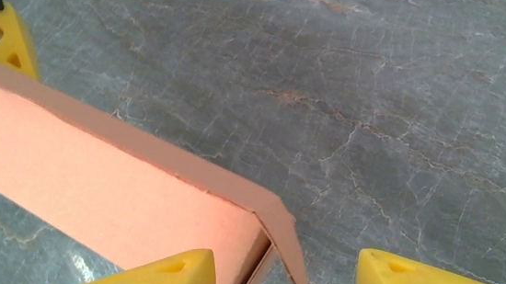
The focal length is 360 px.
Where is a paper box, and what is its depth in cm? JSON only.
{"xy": [141, 200], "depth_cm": 11.8}
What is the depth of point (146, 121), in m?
0.307
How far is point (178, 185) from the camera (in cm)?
11.7
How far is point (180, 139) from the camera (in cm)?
29.6
